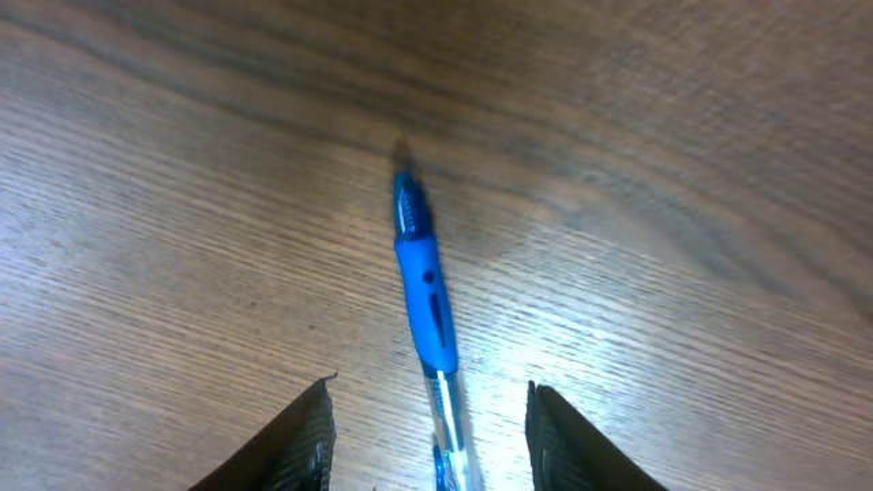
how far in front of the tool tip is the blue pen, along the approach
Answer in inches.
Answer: approximately 1.0 in
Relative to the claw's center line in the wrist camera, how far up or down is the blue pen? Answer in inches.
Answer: 0.1 in up
